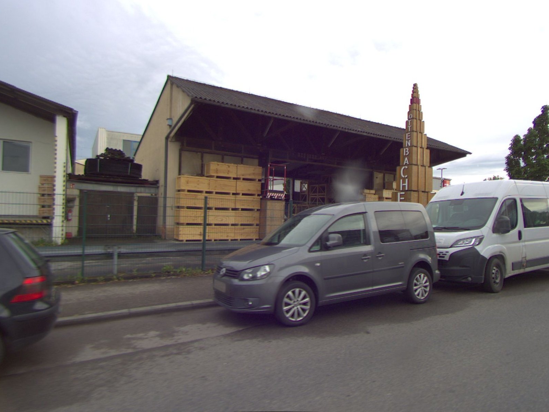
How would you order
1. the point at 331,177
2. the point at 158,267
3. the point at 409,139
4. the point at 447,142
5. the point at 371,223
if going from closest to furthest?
the point at 371,223, the point at 158,267, the point at 409,139, the point at 447,142, the point at 331,177

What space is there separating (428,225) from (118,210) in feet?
48.0

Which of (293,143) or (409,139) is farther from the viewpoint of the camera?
(293,143)

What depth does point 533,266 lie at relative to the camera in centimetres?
819

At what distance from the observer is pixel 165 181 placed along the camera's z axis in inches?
620

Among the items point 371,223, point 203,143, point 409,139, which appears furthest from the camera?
point 203,143

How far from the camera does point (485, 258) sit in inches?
276

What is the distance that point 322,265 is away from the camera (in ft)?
16.7

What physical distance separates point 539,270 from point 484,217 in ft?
14.3

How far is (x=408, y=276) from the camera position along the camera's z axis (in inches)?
237

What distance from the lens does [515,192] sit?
7.80 metres

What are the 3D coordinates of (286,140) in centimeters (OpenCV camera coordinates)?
(69, -359, 1935)

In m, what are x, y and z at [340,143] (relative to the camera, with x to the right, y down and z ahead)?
(3.65, -3.31, 18.70)

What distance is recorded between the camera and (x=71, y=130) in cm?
1588

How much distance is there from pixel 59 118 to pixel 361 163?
16.5 metres

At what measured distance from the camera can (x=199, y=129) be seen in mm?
16827

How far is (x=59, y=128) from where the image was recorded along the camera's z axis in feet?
41.9

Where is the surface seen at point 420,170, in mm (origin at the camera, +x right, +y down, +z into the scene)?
(5768, -1368, 13334)

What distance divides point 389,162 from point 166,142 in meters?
15.2

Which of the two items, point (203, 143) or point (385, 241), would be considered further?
point (203, 143)

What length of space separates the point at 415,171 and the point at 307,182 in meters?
17.3

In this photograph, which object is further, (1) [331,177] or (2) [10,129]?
(1) [331,177]

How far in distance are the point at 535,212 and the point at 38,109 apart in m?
16.7
